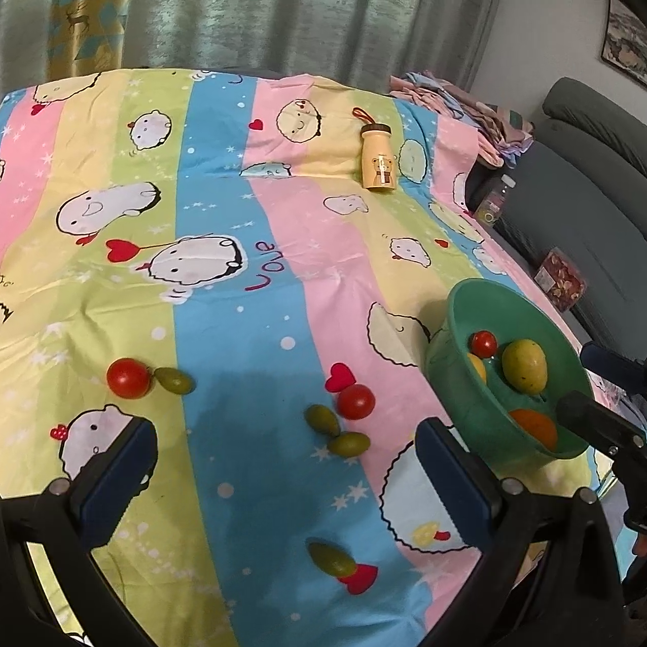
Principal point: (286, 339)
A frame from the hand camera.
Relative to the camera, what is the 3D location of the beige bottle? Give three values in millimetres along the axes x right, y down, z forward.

(170, -354, 514)

